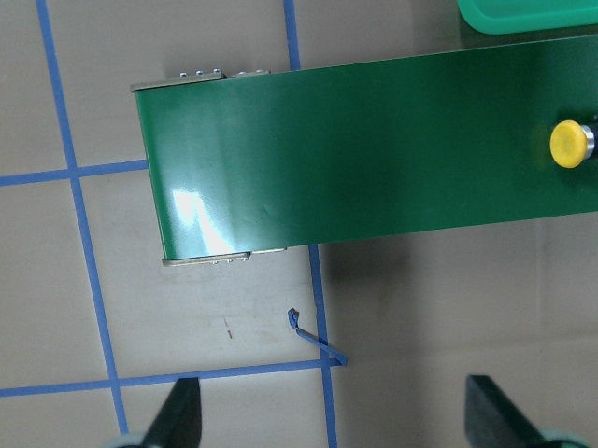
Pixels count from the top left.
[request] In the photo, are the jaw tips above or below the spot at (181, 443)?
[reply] Above.
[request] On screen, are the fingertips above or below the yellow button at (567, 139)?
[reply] Below.
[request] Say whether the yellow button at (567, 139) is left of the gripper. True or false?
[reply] False.
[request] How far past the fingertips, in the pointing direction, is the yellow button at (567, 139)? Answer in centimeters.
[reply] 20.3
